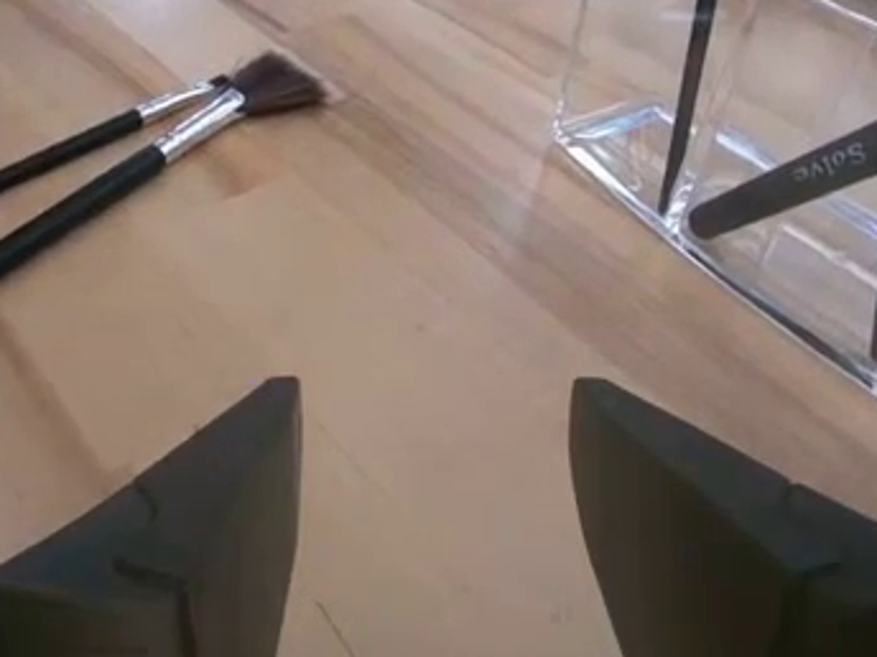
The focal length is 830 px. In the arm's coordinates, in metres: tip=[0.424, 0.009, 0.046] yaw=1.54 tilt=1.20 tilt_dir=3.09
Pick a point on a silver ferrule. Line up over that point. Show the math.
Silver ferrule: pixel (223, 113)
Where the gripper would land: (411, 625)
Error right in the picture ≈ -0.054 m
Error up in the picture ≈ 0.162 m
Picture right, in the arm's axes = (cos(yaw), sin(yaw)) = (cos(1.54), sin(1.54)) = (0.031, 1.000)
Picture up, in the arm's axes = (-sin(yaw), cos(yaw)) = (-1.000, 0.031)
Move = error right × picture right + error up × picture up = -0.054 × (0.031, 1.000) + 0.162 × (-1.000, 0.031) = (-0.164, -0.049) m
Target = tip + move = (0.424, 0.009) + (-0.164, -0.049) = (0.260, -0.040) m
Length of the move = √((-0.164)² + (-0.049)²) = 0.171 m
Lined up before the move (within 0.02 m)? 0.171 ≥ 0.02, so no
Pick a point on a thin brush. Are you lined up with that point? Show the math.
Thin brush: pixel (121, 126)
Where the gripper would land: (411, 625)
Error right in the picture ≈ -0.085 m
Error up in the picture ≈ 0.153 m
Picture right, in the arm's axes = (cos(yaw), sin(yaw)) = (cos(1.54), sin(1.54)) = (0.031, 1.000)
Picture up, in the arm's axes = (-sin(yaw), cos(yaw)) = (-1.000, 0.031)
Move = error right × picture right + error up × picture up = -0.085 × (0.031, 1.000) + 0.153 × (-1.000, 0.031) = (-0.156, -0.080) m
Target = tip + move = (0.424, 0.009) + (-0.156, -0.080) = (0.268, -0.071) m
Length of the move = √((-0.156)² + (-0.080)²) = 0.175 m
Lined up (within 0.02 m)? 0.175 ≥ 0.02, so no
